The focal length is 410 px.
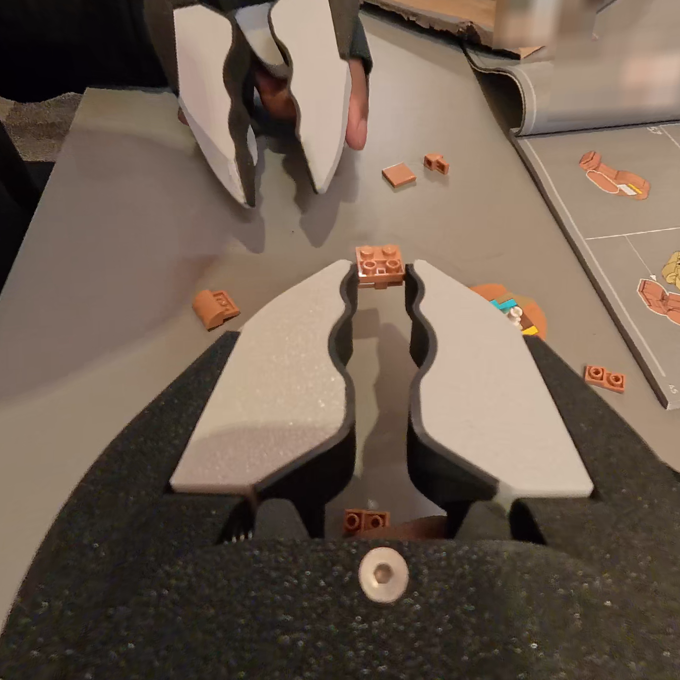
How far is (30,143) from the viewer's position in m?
1.609

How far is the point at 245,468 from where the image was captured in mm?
70

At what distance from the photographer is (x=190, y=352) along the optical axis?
19.9 cm

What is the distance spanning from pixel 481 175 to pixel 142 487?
0.246 meters

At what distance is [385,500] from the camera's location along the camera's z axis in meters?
0.162

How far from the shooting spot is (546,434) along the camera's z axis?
2.79 inches

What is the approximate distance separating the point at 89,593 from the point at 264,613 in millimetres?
24

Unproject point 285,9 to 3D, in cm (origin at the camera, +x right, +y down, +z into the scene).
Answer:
(-2.3, -14.6, 16.6)

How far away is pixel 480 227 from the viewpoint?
0.220 metres

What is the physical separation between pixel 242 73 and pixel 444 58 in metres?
0.214

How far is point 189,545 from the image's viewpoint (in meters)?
0.062

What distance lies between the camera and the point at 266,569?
0.055 meters

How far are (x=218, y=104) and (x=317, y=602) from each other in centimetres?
18.8

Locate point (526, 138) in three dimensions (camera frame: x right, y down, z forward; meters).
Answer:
(0.127, -0.136, 0.247)

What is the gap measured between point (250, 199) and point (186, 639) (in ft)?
0.540

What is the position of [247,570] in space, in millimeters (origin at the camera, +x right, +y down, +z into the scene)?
(-11, 28, 55)

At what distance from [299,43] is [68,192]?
175 mm

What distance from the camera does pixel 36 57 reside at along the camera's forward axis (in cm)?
29.3
